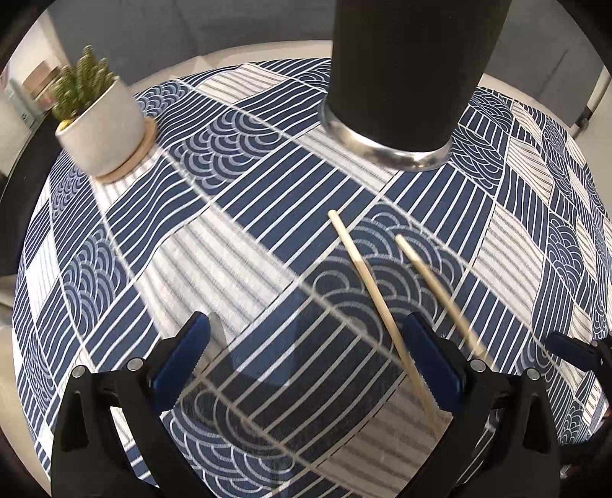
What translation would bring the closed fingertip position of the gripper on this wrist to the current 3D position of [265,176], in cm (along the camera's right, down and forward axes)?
(-2.6, -8.2, 1.5)

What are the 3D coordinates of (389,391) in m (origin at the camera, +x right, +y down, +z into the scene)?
(0.043, 0.072, 0.098)

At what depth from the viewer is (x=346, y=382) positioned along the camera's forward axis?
101mm

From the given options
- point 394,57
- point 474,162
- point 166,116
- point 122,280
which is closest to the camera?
point 394,57

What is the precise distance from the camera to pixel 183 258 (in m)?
0.124

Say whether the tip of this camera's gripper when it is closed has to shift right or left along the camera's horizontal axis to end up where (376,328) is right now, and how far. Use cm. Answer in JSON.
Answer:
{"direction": "right", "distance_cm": 3.7}

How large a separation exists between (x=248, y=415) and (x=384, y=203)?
0.465ft

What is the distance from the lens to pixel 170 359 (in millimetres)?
69

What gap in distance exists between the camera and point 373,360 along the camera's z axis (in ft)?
0.344

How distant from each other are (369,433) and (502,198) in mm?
197

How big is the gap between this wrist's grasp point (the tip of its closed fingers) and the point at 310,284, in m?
0.020

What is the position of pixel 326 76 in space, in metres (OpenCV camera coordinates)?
(0.023, -0.180, 0.197)

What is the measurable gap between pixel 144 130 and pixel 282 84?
13.9 cm

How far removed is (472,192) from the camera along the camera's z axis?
14.3 cm

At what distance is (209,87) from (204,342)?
0.789ft

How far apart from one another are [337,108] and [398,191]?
7.2 centimetres

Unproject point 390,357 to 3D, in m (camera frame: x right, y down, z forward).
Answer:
(0.043, 0.055, 0.105)

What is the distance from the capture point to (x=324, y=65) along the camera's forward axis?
206mm

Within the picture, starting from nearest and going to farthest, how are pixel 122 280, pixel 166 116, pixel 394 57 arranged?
pixel 394 57 → pixel 122 280 → pixel 166 116

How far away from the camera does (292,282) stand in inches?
4.72

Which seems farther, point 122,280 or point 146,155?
point 146,155

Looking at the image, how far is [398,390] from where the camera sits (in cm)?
9.8

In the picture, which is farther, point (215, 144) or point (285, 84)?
point (285, 84)

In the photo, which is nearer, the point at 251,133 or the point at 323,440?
the point at 323,440

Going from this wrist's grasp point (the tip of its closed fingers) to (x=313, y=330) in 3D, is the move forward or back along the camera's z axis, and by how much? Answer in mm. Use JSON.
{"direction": "back", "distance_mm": 19}

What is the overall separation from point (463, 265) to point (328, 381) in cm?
10.5

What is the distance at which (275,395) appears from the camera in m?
0.099
